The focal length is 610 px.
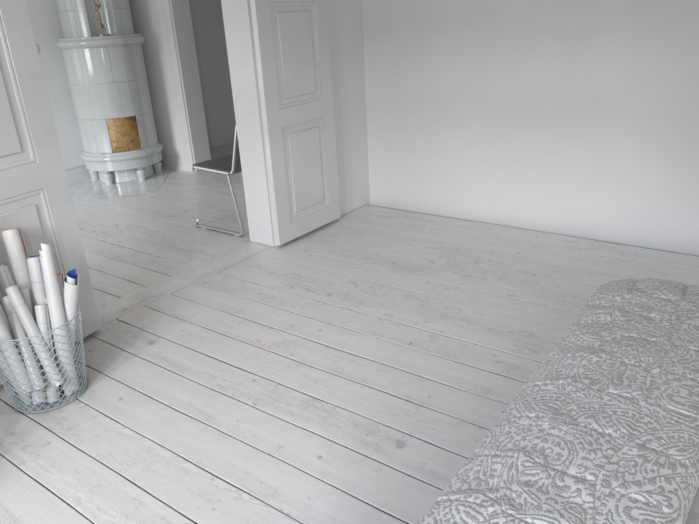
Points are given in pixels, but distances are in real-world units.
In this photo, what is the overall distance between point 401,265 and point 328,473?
179 cm

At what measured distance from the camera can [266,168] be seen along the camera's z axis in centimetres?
383

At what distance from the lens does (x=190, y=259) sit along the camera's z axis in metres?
3.88

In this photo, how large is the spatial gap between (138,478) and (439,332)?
1.43m

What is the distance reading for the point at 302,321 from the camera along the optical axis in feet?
9.87

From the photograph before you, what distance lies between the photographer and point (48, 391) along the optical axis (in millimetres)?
2421

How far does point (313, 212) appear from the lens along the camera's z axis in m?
4.19

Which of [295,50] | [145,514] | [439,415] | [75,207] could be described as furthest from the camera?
[75,207]

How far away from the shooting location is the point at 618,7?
337 centimetres

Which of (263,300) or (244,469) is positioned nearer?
(244,469)

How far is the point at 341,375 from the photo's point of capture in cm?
254

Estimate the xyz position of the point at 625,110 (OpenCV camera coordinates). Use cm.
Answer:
(161, -87, 353)

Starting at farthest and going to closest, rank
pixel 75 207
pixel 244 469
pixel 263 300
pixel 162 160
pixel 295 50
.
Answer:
pixel 162 160
pixel 75 207
pixel 295 50
pixel 263 300
pixel 244 469

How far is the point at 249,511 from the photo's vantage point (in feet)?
6.08

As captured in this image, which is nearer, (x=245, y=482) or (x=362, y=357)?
(x=245, y=482)

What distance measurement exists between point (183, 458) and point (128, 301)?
4.75 feet

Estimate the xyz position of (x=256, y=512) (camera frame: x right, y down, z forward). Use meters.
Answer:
(-0.28, 0.77, 1.85)

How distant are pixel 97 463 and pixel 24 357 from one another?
0.58 m

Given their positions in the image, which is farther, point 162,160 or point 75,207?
point 162,160

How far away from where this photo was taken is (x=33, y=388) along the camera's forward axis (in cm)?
234

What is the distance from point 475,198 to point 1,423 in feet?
10.3

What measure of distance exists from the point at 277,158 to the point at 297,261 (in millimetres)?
659

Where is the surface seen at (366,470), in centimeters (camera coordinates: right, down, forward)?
(6, 69, 199)
